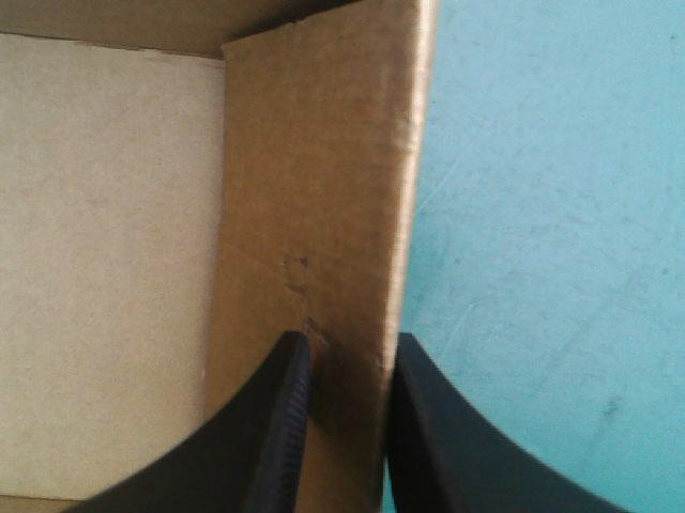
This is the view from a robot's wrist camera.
the spot at pixel column 664, row 283 observed depth:
20.5 centimeters
additional distance the spot at pixel column 670, row 45 beyond the spot at pixel column 248, row 319:
3.0 centimeters
farther from lens, the spot at pixel column 76, row 418 or the spot at pixel column 265, row 421:
the spot at pixel column 76, row 418
camera depth of the spot at pixel column 505, row 296:
20.4 centimeters
the spot at pixel column 189, row 293 camera depth:
19.7 centimeters
true distance the spot at pixel column 505, row 296 to the spot at pixel column 76, row 418:
17.0 centimeters
the spot at pixel column 189, row 293 distance from the spot at pixel column 664, row 283:
18.0 centimeters
the spot at pixel column 670, row 45 distance from the spot at pixel column 248, row 319:
17.8 centimeters
